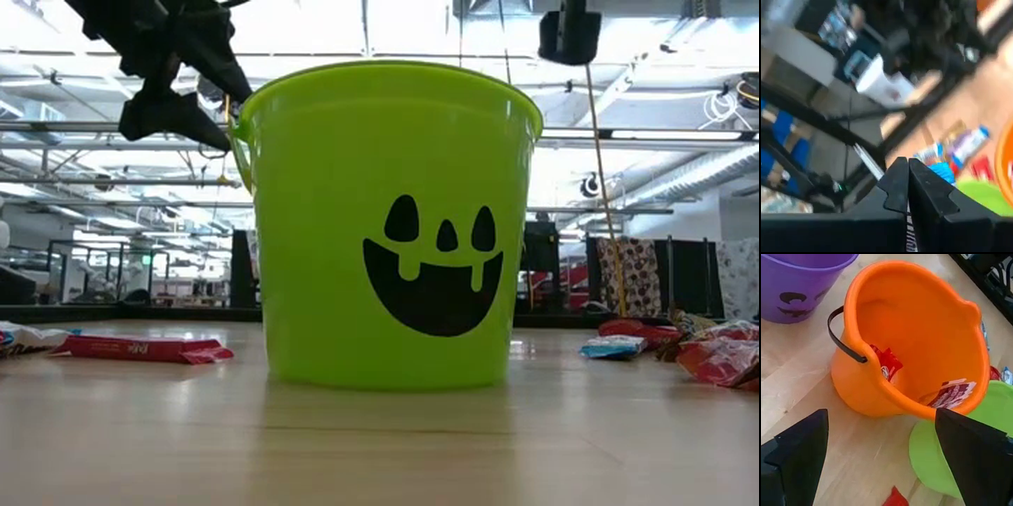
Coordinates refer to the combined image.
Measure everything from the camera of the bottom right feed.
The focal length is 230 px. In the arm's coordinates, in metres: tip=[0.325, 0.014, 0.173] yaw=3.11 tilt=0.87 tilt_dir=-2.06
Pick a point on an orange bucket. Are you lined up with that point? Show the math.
Orange bucket: at (914, 345)
Where the gripper would land if it went straight down: (795, 454)
Error right in the image ≈ 0.134 m
Error up in the image ≈ 0.145 m
Image right, in the arm's axes = (cos(yaw), sin(yaw)) = (cos(3.11), sin(3.11)) = (-1.000, 0.032)
Image up, in the arm's axes = (-sin(yaw), cos(yaw)) = (-0.032, -1.000)
Move = error right × image right + error up × image up = 0.134 × (-1.000, 0.032) + 0.145 × (-0.032, -1.000) = (-0.139, -0.141) m
New position = tip + move = (0.325, 0.014) + (-0.139, -0.141) = (0.186, -0.127) m
Length of the move = √((-0.139)² + (-0.141)²) = 0.198 m
Lined up (within 0.02 m)? 0.198 ≥ 0.02, so no
